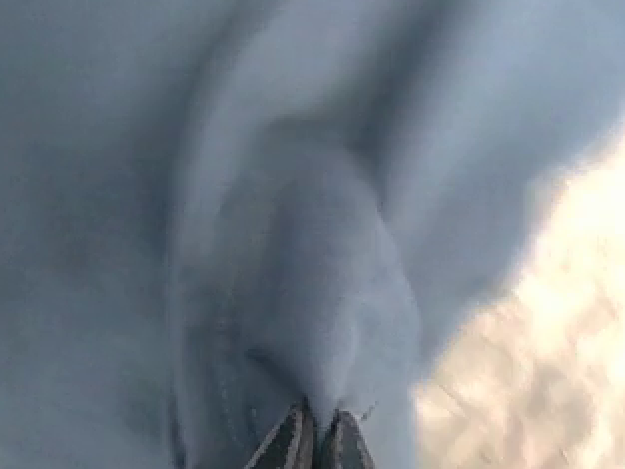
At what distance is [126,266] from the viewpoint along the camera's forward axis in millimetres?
186

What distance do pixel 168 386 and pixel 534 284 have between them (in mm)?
127

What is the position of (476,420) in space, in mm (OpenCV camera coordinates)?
(57, 64, 262)

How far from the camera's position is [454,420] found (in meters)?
0.26

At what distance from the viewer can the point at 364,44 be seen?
0.660ft

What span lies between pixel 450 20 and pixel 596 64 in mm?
61

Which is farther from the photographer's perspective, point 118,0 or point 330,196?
point 330,196

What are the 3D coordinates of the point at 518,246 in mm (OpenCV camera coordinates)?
(66, 4, 248)

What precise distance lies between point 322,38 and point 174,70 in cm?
3.8

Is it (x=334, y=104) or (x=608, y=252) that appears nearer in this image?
(x=334, y=104)

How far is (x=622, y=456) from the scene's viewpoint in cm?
31.5

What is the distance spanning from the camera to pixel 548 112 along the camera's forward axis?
237 millimetres

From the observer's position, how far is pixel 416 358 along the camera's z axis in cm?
23.9

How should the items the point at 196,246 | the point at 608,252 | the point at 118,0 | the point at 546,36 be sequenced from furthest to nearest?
the point at 608,252 → the point at 546,36 → the point at 196,246 → the point at 118,0

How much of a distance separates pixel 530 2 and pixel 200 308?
12.1 cm

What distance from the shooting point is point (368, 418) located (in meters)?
0.23

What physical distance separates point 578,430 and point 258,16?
202 millimetres

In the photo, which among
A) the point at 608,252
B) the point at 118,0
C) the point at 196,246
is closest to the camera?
the point at 118,0

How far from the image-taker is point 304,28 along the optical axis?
19.3 cm

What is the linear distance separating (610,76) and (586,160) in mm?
26

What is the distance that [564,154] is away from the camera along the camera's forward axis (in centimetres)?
24.6

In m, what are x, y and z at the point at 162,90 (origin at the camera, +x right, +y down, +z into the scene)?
(-0.033, -0.031, 0.180)
